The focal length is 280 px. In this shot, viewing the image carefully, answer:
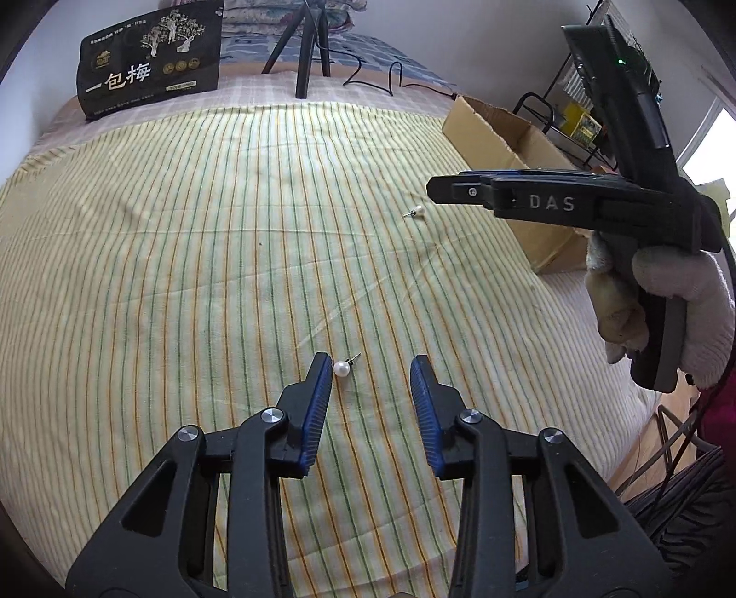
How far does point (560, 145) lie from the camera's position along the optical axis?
6.281ft

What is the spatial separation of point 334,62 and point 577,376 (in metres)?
0.750

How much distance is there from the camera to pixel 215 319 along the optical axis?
137 millimetres

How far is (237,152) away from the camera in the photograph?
213 millimetres

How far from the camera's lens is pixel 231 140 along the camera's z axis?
0.221 m

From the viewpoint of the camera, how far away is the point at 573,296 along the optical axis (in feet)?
0.774

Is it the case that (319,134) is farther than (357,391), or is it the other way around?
(319,134)

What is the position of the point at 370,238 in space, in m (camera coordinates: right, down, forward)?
(0.001, -0.037, 0.196)

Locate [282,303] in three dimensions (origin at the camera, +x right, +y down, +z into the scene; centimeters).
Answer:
(-4.8, 0.7, 15.4)

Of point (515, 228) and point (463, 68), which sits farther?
point (463, 68)

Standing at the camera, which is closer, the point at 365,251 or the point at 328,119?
the point at 365,251

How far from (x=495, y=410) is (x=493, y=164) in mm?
244

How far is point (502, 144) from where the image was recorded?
240 millimetres

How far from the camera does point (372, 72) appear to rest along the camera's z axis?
467mm

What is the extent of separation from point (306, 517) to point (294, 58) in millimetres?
784

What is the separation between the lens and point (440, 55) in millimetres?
1293

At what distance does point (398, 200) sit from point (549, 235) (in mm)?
141

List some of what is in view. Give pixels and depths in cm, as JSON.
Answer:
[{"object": "pearl stud earring", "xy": [341, 368], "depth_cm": 14.0}, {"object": "striped yellow cloth", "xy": [184, 276], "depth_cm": 14.3}]
